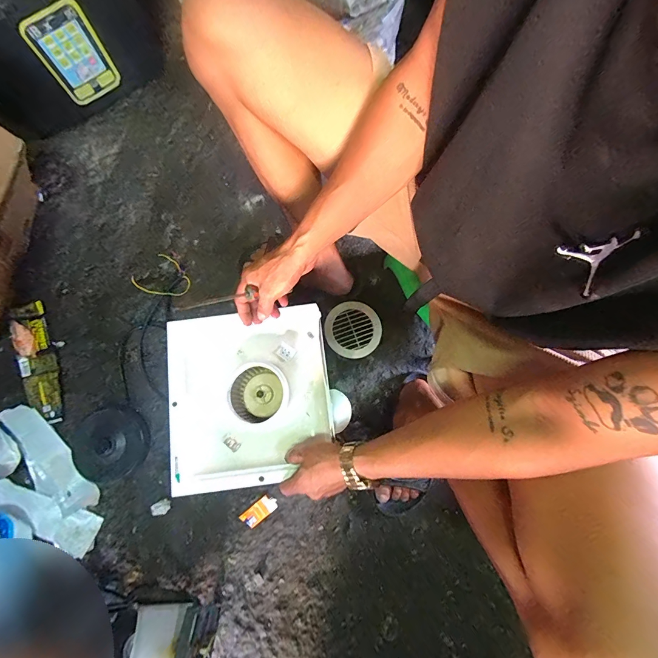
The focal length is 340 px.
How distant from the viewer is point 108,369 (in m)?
0.732

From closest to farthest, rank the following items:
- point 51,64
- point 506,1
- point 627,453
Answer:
point 506,1, point 627,453, point 51,64

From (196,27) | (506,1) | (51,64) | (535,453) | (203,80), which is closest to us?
(506,1)

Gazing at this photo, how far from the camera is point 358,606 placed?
64.0 cm

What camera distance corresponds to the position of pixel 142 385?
0.726 metres

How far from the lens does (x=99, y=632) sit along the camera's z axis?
0.601 metres

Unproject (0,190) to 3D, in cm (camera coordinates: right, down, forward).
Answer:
(-57.7, -24.4, 60.3)

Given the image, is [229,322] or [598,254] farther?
[229,322]

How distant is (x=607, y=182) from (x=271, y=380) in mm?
540

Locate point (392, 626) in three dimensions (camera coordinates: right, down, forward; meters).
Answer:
(0.117, 0.548, 0.631)

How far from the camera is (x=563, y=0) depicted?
0.639 ft

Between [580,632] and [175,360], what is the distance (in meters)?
0.571

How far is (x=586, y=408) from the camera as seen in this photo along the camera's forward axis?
0.259 m

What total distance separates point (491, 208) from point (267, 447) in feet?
1.564

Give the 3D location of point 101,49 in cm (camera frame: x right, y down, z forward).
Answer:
(-48.3, -59.4, 72.9)

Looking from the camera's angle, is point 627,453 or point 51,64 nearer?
point 627,453

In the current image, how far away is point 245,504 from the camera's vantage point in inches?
26.93

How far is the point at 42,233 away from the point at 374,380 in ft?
2.722

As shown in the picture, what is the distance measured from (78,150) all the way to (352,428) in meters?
0.923

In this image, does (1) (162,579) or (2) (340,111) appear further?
(1) (162,579)

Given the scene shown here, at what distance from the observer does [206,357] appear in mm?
590

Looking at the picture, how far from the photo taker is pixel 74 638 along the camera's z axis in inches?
23.08

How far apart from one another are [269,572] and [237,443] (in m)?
0.292
